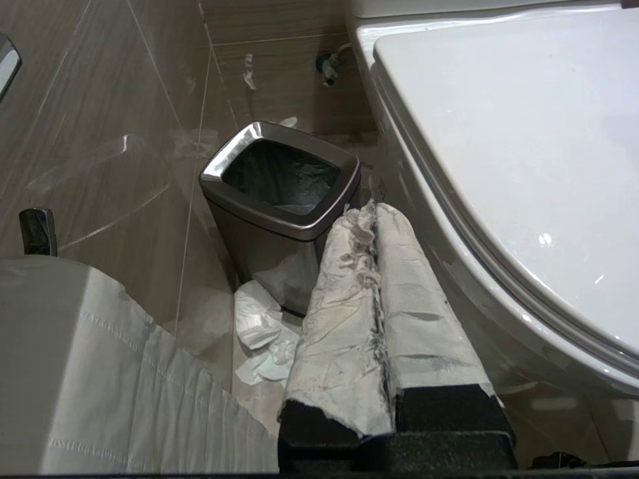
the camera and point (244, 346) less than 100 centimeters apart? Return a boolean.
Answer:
true
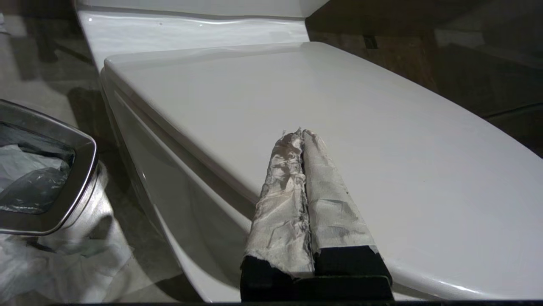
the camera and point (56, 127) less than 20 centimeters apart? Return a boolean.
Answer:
false
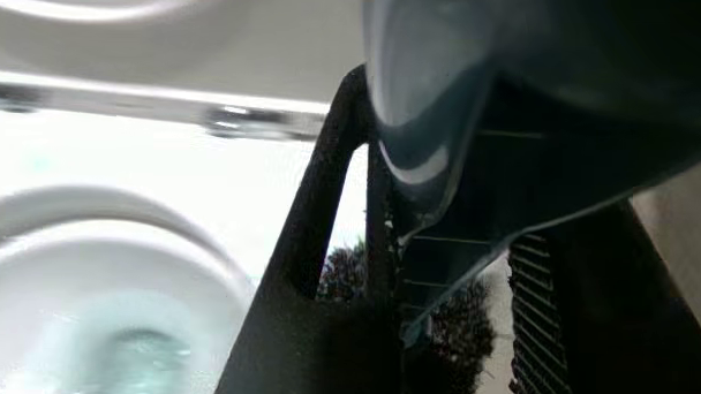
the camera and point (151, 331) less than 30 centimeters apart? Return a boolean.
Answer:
false
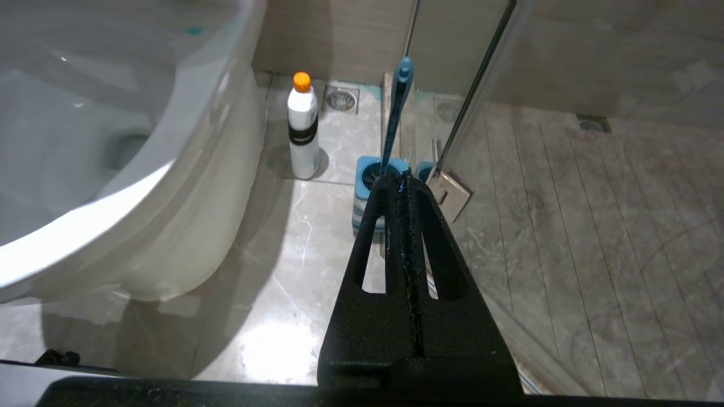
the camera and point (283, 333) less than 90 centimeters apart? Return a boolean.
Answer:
true
